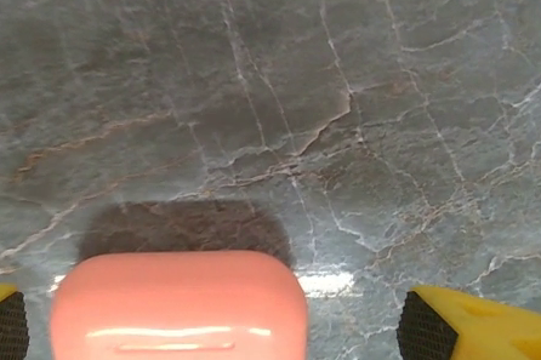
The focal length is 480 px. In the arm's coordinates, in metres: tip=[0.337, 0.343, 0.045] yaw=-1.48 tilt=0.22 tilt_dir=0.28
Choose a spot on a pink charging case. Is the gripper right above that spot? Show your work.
Pink charging case: at (180, 331)
Where the gripper would land: (214, 279)
Gap right in the image ≈ -0.007 m
Gap up in the image ≈ -0.011 m
Image right, in the arm's axes = (cos(yaw), sin(yaw)) = (cos(-1.48), sin(-1.48)) = (0.091, -0.996)
Image up, in the arm's axes = (-sin(yaw), cos(yaw)) = (0.996, 0.091)
Move = gap right × image right + gap up × image up = -0.007 × (0.091, -0.996) + (-0.011) × (0.996, 0.091) = (-0.012, 0.006) m
Goal = tip + move = (0.337, 0.343) + (-0.012, 0.006) = (0.325, 0.349) m
Distance to move = √((-0.012)² + 0.006²) = 0.013 m
Lined up (within 0.02 m)? 0.013 < 0.02, so yes
